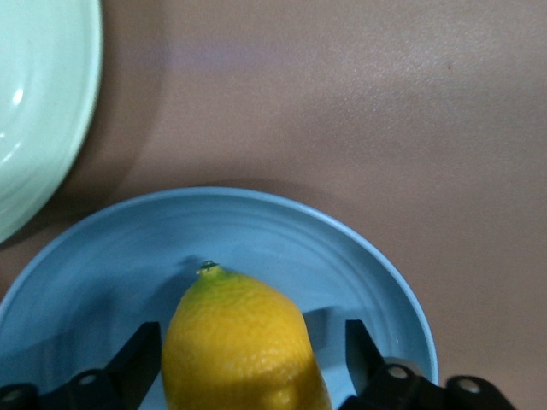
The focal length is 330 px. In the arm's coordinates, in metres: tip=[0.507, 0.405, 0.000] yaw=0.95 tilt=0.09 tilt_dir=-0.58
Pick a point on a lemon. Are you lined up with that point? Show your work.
Lemon: at (238, 354)
Where the gripper would land: (254, 324)
Offset right in the picture ~ -0.002 m
Offset up in the picture ~ 0.025 m, ignoring height (the point only appears below the landing spot because of the viewpoint)
Picture right, in the arm's axes = (cos(yaw), sin(yaw)) = (cos(0.95), sin(0.95)) = (0.582, 0.813)
Picture up, in the arm's axes = (-sin(yaw), cos(yaw)) = (-0.813, 0.582)
Move = offset right * picture right + offset up * picture up = -0.002 * (0.582, 0.813) + 0.025 * (-0.813, 0.582) = (-0.021, 0.013) m
Target = tip + move = (0.507, 0.405) + (-0.021, 0.013) = (0.486, 0.418) m
Length of the move = sqrt((-0.021)**2 + 0.013**2) = 0.025 m
Lined up (within 0.02 m)? 0.025 >= 0.02, so no
